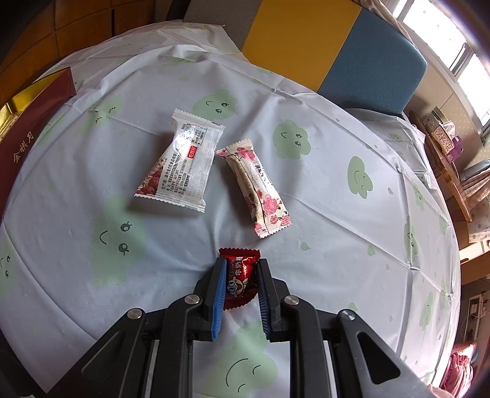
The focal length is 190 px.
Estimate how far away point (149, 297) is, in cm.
9.9
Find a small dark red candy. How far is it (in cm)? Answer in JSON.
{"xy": [242, 289], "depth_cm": 11.0}
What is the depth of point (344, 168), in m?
0.192
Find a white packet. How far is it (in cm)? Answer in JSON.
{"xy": [177, 178], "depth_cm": 12.4}
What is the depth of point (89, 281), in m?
0.090
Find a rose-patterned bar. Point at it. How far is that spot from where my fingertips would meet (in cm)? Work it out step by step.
Where the fingertips would meet: pixel (242, 265), depth ≈ 12.9 cm
Rose-patterned bar: pixel (268, 210), depth ≈ 13.5 cm
Forward = object depth - fingertip depth = 13.5 - 12.9 = 0.6 cm
Right of the fingertips ≈ 1.9 cm
Down from the fingertips ≈ -3.9 cm
Straight-line distance = √(forward² + right² + down²) = √(0.6² + 1.9² + (-3.9)²) = 4.4 cm
